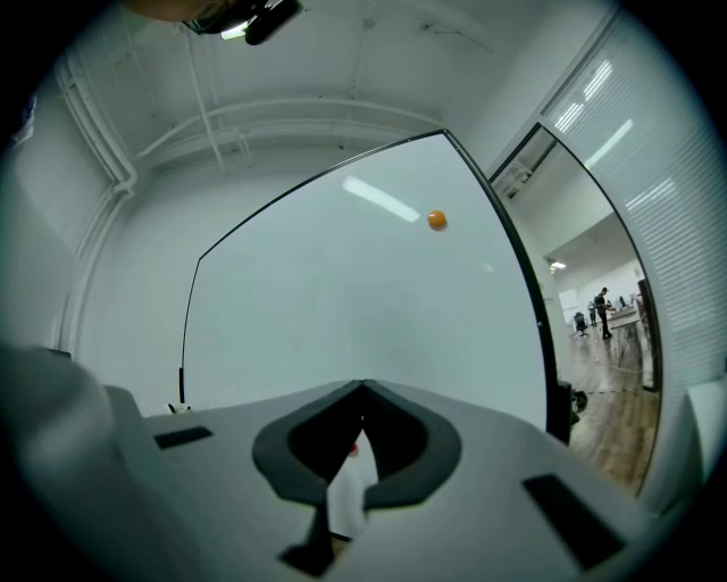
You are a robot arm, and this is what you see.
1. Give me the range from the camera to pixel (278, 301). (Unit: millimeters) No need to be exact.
338 mm
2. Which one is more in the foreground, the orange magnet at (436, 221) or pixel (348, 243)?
the orange magnet at (436, 221)
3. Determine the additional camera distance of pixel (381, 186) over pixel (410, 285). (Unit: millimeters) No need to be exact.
75 mm
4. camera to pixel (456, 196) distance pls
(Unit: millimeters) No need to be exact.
257 mm
